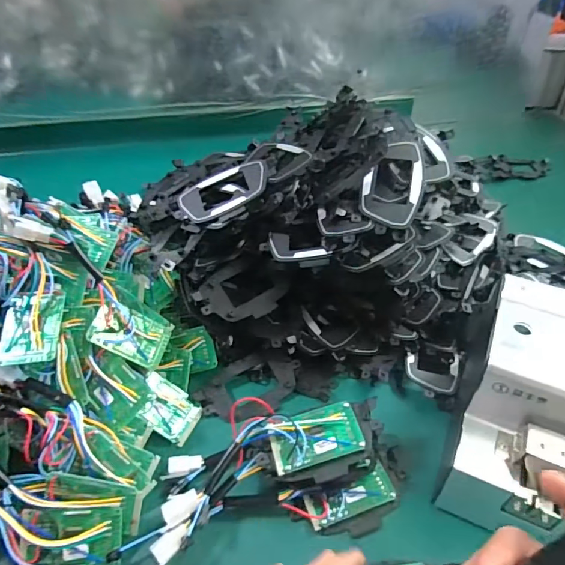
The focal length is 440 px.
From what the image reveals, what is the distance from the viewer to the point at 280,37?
1.14 metres

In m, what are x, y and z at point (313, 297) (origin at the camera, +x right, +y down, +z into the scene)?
(0.037, 0.018, 0.525)

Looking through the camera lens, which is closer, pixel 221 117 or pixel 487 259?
pixel 487 259

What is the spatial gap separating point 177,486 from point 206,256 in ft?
0.81

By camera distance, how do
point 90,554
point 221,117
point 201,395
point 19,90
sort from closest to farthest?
point 90,554
point 201,395
point 221,117
point 19,90

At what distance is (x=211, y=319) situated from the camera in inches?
19.32

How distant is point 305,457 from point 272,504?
5.6cm

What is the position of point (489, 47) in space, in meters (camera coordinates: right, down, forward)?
(0.436, -0.495, 0.927)

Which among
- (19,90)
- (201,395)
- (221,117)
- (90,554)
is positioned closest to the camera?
(90,554)

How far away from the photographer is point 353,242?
430mm

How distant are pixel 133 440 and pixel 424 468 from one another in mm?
274

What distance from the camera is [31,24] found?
3.718ft

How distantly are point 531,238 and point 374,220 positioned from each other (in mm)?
359

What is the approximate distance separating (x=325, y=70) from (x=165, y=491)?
3.448 feet

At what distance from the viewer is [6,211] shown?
446mm

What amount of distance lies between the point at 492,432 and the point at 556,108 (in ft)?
3.29

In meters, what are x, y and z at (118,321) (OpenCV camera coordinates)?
(-0.162, 0.039, 0.443)

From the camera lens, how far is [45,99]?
3.581ft

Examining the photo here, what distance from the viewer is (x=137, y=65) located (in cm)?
115.5

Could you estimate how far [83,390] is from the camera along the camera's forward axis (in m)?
0.41

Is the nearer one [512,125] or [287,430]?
[287,430]

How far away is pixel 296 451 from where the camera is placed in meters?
0.39
